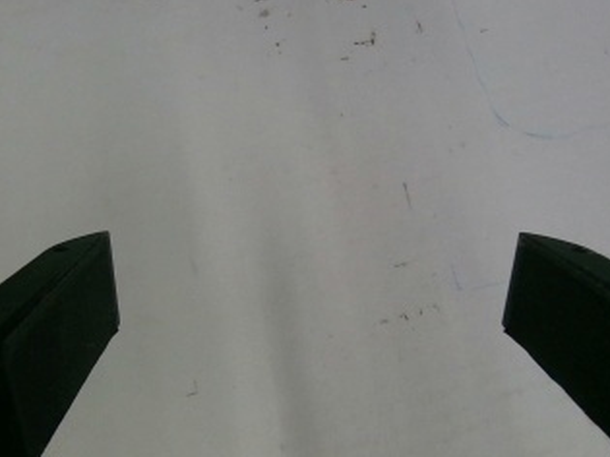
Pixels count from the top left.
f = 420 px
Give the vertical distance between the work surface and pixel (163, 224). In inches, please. 0.0
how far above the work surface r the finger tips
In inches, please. 4.6
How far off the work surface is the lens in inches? 9.0
